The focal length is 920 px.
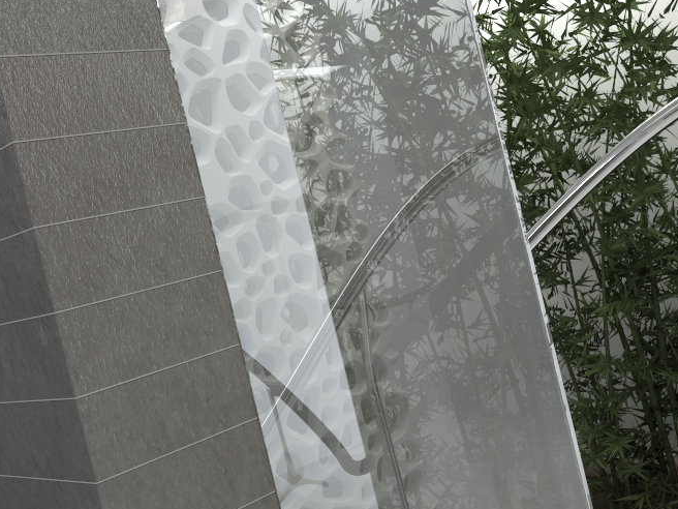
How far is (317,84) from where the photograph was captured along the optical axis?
1843 mm

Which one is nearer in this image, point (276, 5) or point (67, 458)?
point (67, 458)

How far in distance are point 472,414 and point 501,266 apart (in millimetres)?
360

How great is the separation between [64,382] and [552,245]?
12.7 feet

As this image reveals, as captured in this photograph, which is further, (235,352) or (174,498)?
(235,352)

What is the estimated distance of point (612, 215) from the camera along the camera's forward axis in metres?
4.70

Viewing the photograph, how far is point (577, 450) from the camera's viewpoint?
2232mm

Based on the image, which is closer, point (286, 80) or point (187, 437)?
point (187, 437)

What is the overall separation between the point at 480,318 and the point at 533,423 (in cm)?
30

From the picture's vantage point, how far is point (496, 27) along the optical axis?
567 centimetres

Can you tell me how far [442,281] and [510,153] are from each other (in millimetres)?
3037

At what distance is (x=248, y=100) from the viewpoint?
1.72 meters

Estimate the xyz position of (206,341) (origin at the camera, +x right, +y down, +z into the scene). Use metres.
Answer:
(-0.23, 0.15, 1.59)

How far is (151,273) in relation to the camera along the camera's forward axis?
1.54 metres

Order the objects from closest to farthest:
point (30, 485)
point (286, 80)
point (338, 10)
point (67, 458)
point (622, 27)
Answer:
point (67, 458) < point (30, 485) < point (286, 80) < point (338, 10) < point (622, 27)

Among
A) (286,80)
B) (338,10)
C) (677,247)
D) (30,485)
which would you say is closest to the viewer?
(30,485)

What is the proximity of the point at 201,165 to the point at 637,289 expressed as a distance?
136 inches

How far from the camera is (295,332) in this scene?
5.65ft

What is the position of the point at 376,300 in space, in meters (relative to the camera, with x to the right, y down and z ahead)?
(0.08, 0.09, 1.87)

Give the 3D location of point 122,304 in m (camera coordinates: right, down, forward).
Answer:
(-0.35, 0.08, 1.50)

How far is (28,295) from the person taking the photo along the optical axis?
1488 mm

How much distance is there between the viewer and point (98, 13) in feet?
5.07

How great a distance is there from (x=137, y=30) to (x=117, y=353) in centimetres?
55
